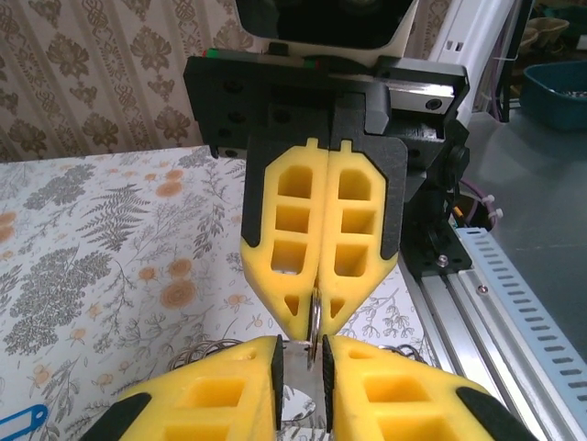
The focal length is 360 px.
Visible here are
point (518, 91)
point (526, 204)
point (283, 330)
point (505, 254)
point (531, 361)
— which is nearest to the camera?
point (283, 330)

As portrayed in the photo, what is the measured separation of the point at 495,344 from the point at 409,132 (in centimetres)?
28.4

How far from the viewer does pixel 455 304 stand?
38.1 cm

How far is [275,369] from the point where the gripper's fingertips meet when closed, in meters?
0.019

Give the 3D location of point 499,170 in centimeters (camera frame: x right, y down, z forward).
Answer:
(31.4, -7.8, 54.9)

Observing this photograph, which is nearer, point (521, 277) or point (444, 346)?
point (444, 346)

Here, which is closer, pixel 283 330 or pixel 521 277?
pixel 283 330

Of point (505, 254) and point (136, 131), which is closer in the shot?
point (505, 254)

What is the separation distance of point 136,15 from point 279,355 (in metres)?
0.657

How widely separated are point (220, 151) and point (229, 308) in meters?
0.261

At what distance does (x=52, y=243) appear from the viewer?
477 millimetres

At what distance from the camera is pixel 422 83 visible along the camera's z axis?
0.438 feet

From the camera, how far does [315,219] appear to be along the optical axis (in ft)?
0.372

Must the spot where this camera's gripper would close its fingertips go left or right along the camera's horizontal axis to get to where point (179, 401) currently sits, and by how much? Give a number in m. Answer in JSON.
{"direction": "left", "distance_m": 0.022}

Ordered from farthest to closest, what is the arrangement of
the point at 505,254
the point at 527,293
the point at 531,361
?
the point at 505,254
the point at 527,293
the point at 531,361

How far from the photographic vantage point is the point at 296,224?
119 millimetres

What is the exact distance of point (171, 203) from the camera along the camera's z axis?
0.532 metres

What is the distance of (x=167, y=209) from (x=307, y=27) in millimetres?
456

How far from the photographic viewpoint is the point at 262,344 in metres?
0.084

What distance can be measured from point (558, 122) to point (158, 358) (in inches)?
28.03

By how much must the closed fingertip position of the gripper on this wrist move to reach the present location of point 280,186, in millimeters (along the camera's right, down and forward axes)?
(-7, -46, 24)

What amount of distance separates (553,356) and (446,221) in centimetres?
18.1

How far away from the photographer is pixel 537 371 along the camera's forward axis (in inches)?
12.33

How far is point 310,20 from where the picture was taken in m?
0.108

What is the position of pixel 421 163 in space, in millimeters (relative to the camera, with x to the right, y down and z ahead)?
(55, -25, 156)

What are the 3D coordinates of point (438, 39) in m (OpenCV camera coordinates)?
(0.146, -0.185, 0.363)

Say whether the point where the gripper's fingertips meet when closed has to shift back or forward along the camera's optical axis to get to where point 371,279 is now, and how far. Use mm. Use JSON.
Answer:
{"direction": "forward", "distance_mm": 20}
